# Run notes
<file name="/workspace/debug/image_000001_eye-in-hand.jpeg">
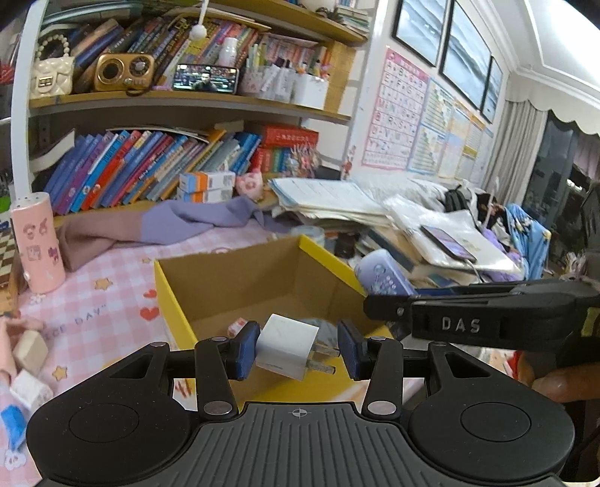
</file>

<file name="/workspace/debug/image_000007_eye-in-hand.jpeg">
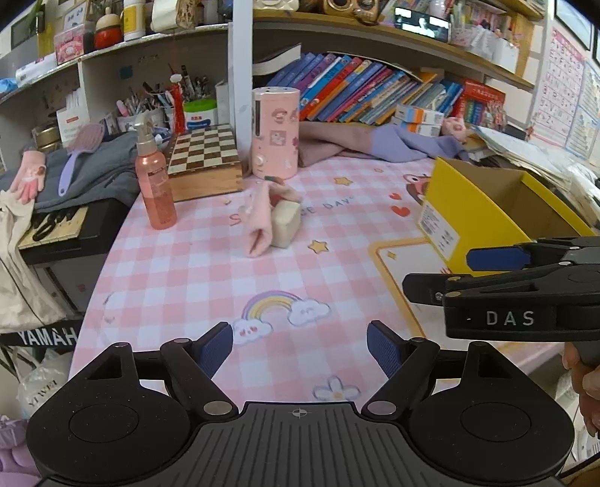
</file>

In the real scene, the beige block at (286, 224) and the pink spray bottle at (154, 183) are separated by 7.2 inches, point to point.
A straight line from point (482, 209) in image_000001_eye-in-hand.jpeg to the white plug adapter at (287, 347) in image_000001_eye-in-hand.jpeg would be 103.1 inches long.
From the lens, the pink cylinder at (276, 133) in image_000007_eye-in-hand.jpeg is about 16.8 inches away.
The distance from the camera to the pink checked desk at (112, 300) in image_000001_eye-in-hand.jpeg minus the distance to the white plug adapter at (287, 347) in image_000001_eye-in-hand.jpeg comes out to 9.8 inches.
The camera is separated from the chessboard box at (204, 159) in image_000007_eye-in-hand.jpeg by 17.3 inches.
